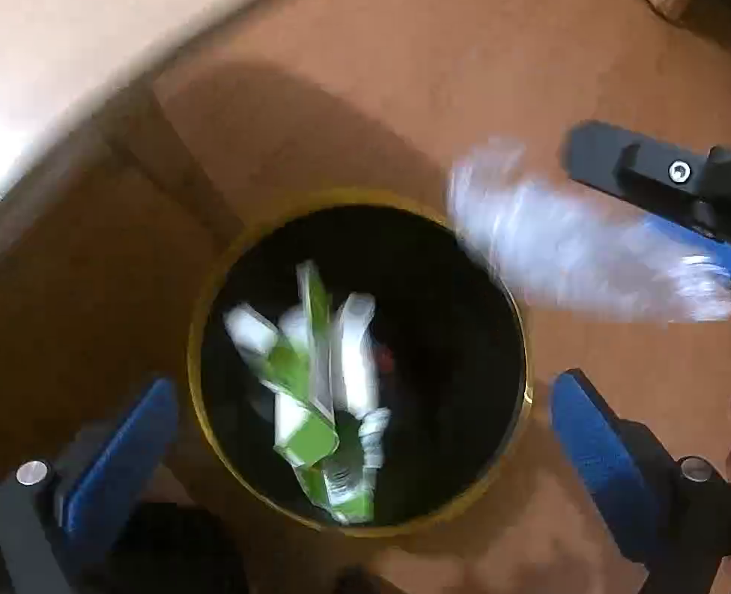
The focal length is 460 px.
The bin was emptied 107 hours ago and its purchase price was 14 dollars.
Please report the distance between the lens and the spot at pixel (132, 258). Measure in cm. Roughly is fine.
59 cm
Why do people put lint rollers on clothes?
People use lint rollers to pick up hair, dust and fluff from fabric.
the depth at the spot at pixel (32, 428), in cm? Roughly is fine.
49 cm
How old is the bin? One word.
Unknown
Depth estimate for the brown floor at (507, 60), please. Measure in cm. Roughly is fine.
84 cm
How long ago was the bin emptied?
The bin was emptied 107 hours ago.
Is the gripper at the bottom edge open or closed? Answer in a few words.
It's open.
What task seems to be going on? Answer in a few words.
Throwing away trash.
